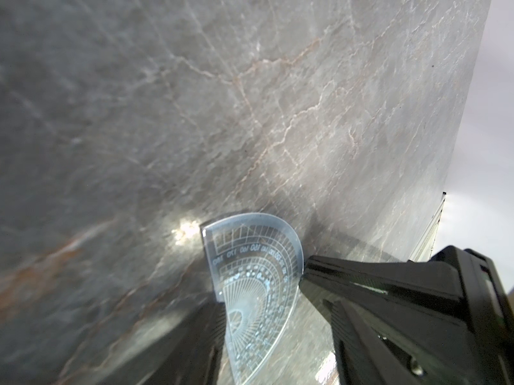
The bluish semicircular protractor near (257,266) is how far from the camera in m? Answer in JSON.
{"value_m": 0.108}
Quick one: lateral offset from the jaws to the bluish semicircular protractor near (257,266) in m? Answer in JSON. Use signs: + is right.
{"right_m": -0.008}
